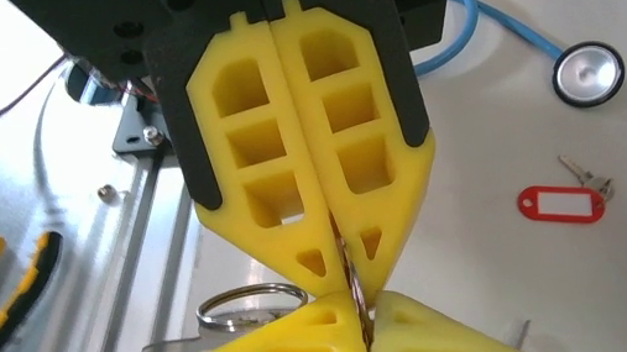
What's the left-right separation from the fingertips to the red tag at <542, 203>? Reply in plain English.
Lining my fingers up with the red tag at <542, 203> takes a sideways move of 105 mm right.
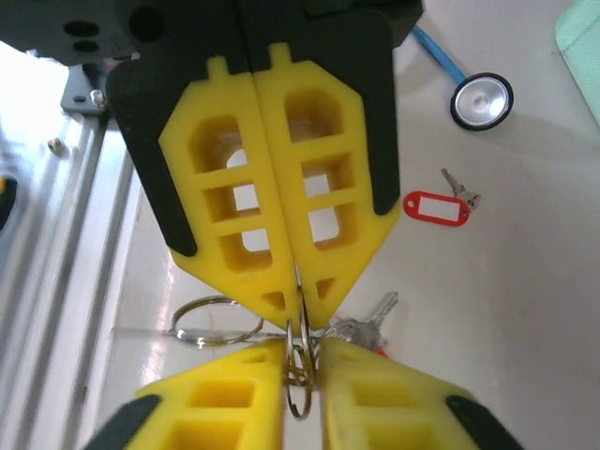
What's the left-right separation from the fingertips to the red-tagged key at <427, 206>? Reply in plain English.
Lining my fingers up with the red-tagged key at <427, 206> takes a sideways move of 95 mm right.
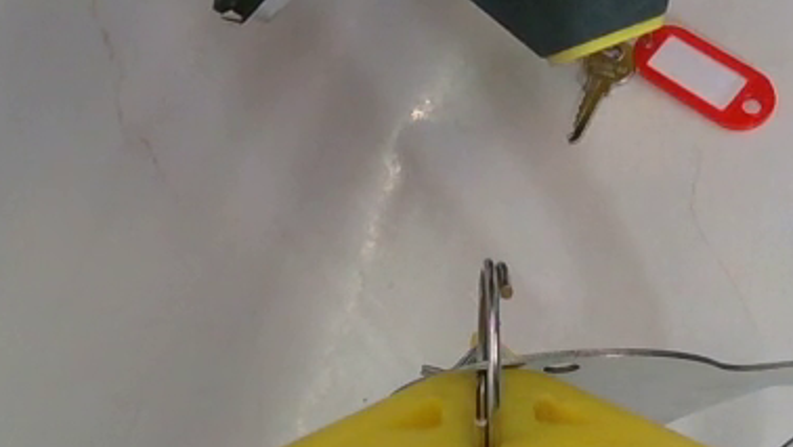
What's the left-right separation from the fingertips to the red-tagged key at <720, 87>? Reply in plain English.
Lining my fingers up with the red-tagged key at <720, 87> takes a sideways move of 74 mm right.
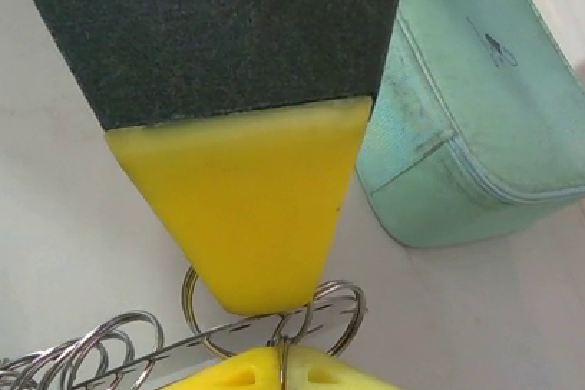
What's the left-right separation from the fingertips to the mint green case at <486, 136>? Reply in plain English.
Lining my fingers up with the mint green case at <486, 136> takes a sideways move of 134 mm right.
